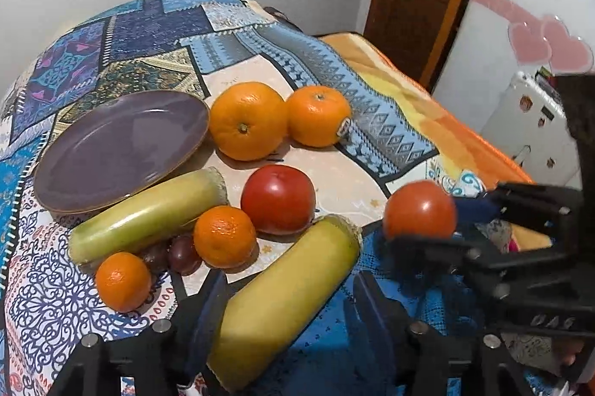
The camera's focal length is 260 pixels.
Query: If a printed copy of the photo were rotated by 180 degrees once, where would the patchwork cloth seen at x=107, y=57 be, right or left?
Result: right
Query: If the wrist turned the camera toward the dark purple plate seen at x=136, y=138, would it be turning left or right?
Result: left
